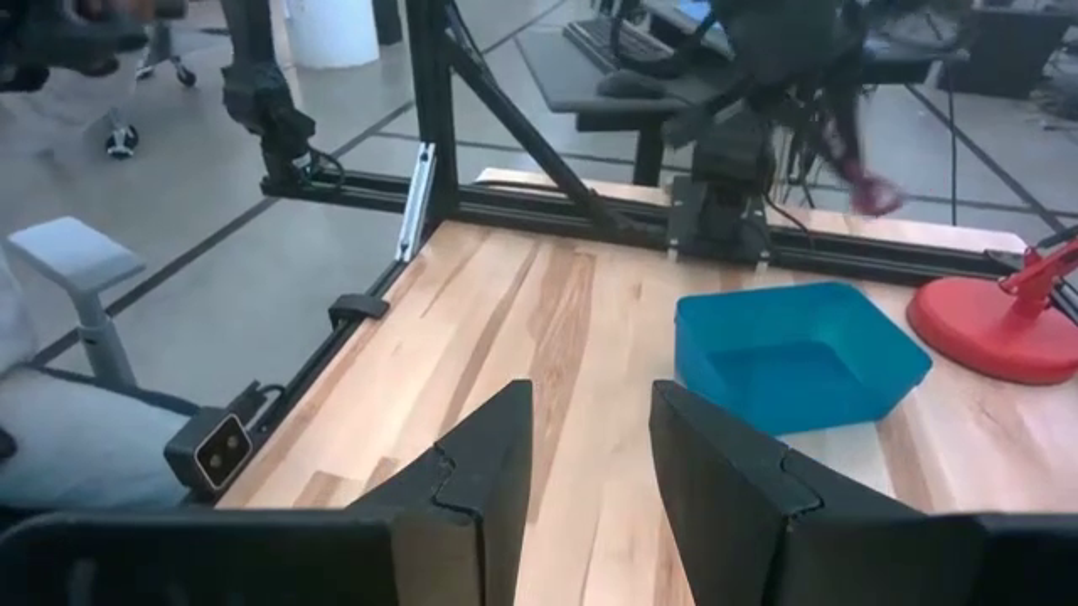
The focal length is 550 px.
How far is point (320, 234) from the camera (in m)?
2.22
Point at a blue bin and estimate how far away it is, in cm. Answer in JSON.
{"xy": [792, 354], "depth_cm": 53.9}
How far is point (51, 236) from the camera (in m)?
0.77
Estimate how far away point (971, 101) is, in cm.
375.7
